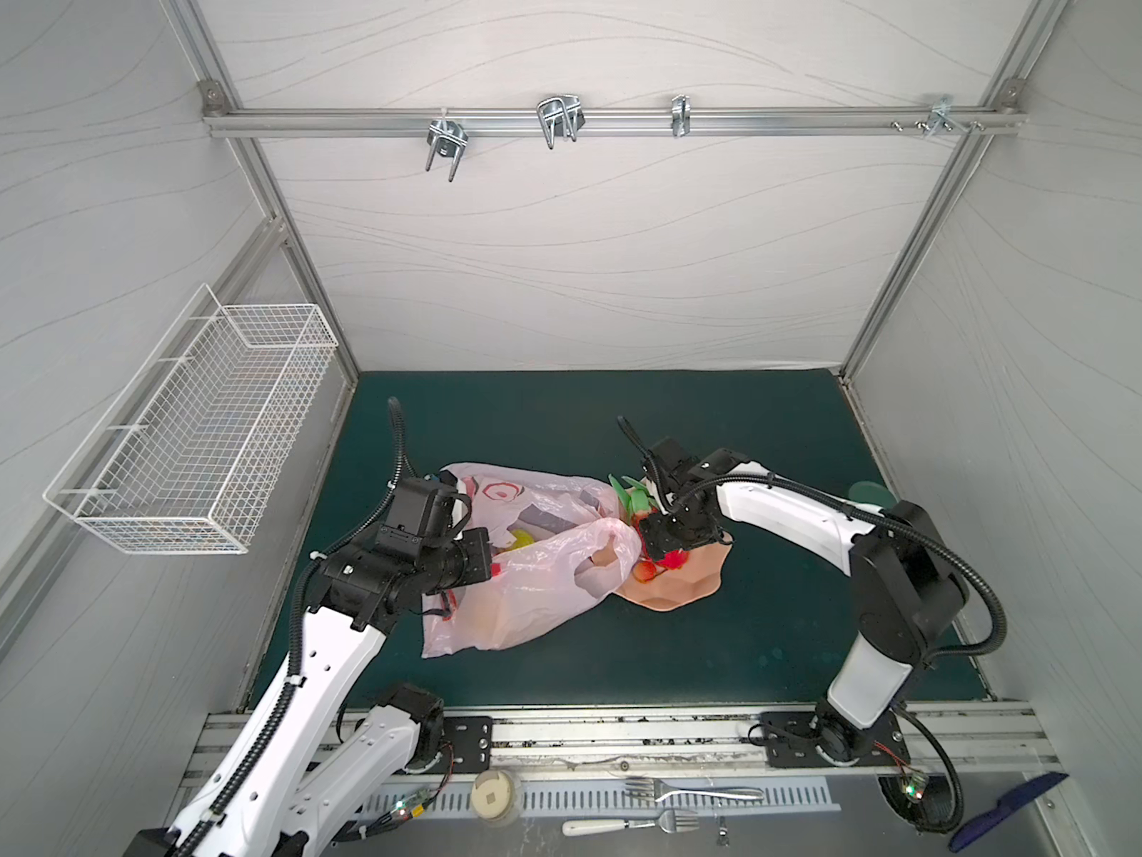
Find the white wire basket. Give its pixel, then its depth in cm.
(224, 400), 75.9 cm
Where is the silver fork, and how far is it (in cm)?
(659, 790), 69.9 cm
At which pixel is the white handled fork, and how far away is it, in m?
(672, 820), 0.699 m
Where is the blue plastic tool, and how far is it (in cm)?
(957, 840), 68.6 cm
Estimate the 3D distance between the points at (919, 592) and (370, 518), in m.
0.547
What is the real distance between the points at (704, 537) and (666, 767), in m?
0.325
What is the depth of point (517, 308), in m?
1.132
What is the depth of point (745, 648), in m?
0.844
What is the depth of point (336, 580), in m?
0.482
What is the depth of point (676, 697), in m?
0.796
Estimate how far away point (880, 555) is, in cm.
47.3
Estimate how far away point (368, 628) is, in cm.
46.1
